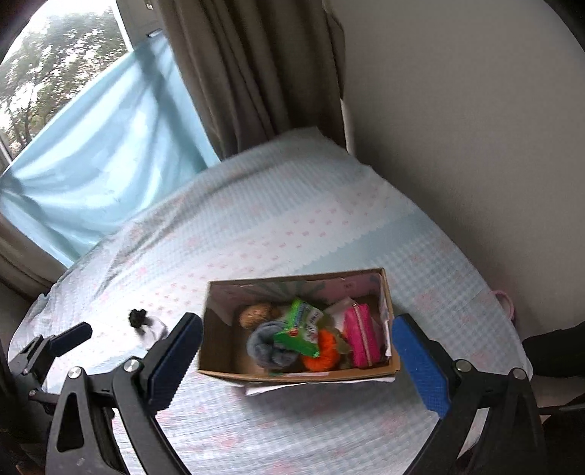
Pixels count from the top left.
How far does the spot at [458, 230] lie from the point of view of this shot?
52 cm or so.
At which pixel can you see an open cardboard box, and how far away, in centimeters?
[215, 333], 37 cm
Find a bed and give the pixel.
[294, 227]
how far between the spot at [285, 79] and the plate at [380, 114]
This image doesn't seem to have a plate in it.
